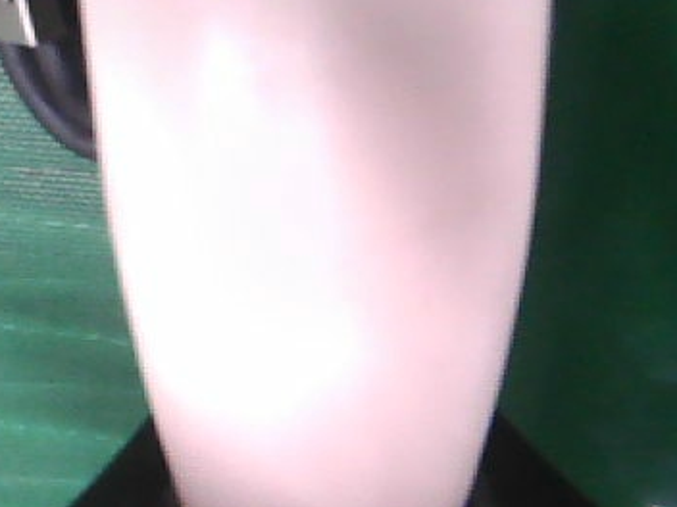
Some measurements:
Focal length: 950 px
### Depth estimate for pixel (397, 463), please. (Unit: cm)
8.9cm

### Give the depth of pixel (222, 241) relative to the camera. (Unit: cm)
8.1cm

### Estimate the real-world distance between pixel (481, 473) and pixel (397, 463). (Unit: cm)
0.8cm

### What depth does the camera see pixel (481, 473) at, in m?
0.090m

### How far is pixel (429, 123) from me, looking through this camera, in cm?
8.0cm

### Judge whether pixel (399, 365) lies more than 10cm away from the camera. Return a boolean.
False

